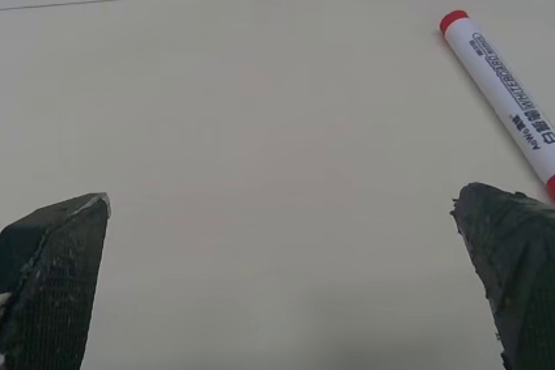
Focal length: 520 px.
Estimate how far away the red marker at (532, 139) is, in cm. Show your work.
Physical size ≈ 1.4 cm
Edges: (520, 149), (551, 125)
Size in pixels = √((551 − 520)² + (149 − 125)²) = 39 px
Distance = focal length × physical size ÷ size in pixels = 520 × 1.4 ÷ 39 = 18.7 cm
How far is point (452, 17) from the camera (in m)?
0.245
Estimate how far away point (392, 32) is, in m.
0.260
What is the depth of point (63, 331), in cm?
7.8
